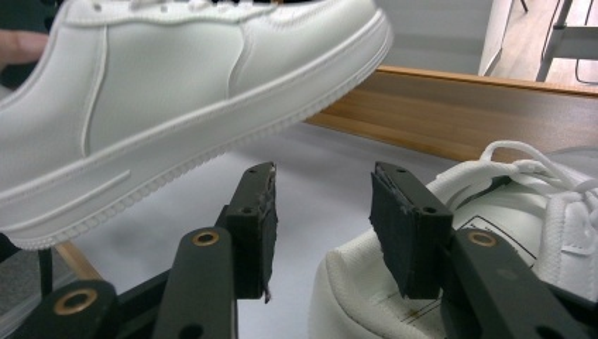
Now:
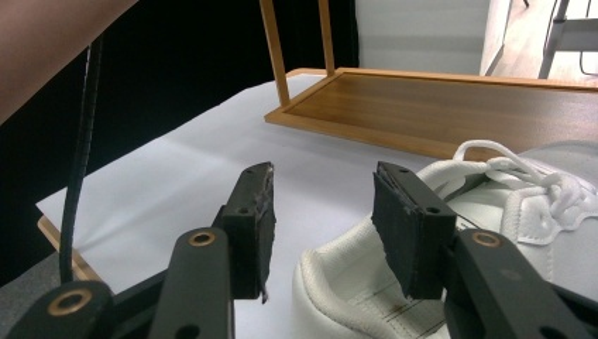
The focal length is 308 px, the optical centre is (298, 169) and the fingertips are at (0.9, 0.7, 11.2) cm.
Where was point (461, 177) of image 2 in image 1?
[489, 178]
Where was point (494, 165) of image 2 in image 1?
[522, 168]
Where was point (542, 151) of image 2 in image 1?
[562, 156]
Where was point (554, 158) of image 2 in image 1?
[577, 164]
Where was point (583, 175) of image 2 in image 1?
out of view
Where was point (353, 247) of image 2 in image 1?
[372, 247]
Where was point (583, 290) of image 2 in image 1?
out of view
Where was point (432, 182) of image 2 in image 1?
[461, 183]
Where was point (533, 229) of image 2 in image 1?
[577, 238]
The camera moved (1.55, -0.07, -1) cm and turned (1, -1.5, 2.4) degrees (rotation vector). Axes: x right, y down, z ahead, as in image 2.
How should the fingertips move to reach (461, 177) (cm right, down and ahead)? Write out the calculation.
Same point in image 1: (489, 178)
Lens distortion: small
With the camera's turn undone = (489, 178) rotated by (-1, 1.5, -2.4) degrees = (501, 175)
Disparity in x = 501 - 461 = 40 px
Pixels from centre = 501 - 298 = 203 px
Depth = (focal length * move right - pixels from centre * move ahead) / disparity = (308 * 1.55 - 203 * (-1)) / 40 = (477.4 - (-203)) / 40 = 680.4 / 40 = 17.0 cm
Right of the camera = (x - centre x) * depth / focal length = (461 - 298) * 17.0 / 308 = 9.0 cm
Down from the camera = (y - centre y) * depth / focal length = (177 - 169) * 17.0 / 308 = 0.4 cm
Offset = (right, down, depth) - fingertips = (9.0, 0.4, 17.0) - (0.9, 0.7, 11.2) = (8.1, -0.3, 5.8) cm
Between the fingers? no
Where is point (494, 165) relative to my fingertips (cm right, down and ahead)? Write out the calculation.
Same point in image 1: (522, 168)
Lens distortion: small
With the camera's turn undone = (522, 168) rotated by (-1, 1.5, -2.4) degrees = (534, 164)
Disparity in x = 534 - 494 = 40 px
Pixels from centre = 534 - 298 = 236 px
Depth = (focal length * move right - pixels from centre * move ahead) / disparity = (308 * 1.55 - 236 * (-1)) / 40 = (477.4 - (-236)) / 40 = 713.4 / 40 = 17.8 cm
Right of the camera = (x - centre x) * depth / focal length = (494 - 298) * 17.8 / 308 = 11.3 cm
Down from the camera = (y - centre y) * depth / focal length = (165 - 169) * 17.8 / 308 = -0.2 cm
Offset = (right, down, depth) - fingertips = (11.3, -0.2, 17.8) - (0.9, 0.7, 11.2) = (10.4, -0.9, 6.6) cm
Between the fingers? no
